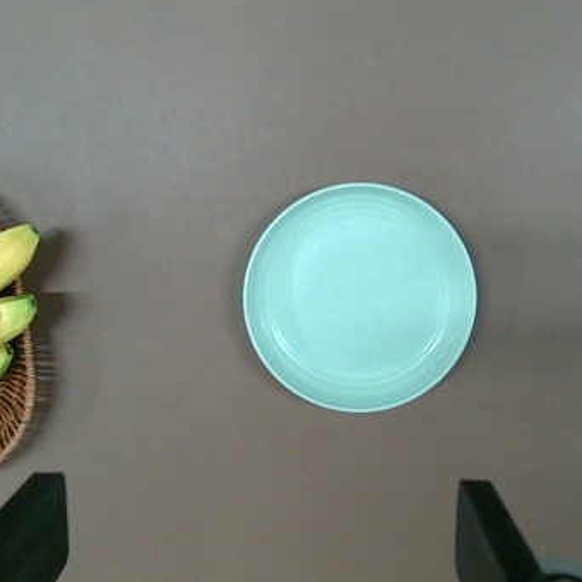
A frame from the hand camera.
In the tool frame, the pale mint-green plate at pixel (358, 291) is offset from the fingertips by 0.06 m right, 0.00 m up and 0.42 m forward.
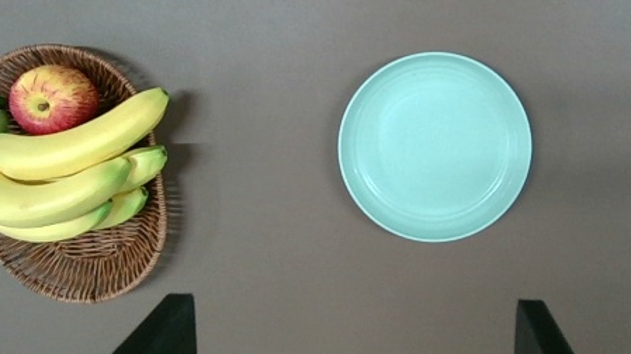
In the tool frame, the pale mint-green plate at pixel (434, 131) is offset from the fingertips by 0.06 m right, 0.02 m up and 0.42 m forward.
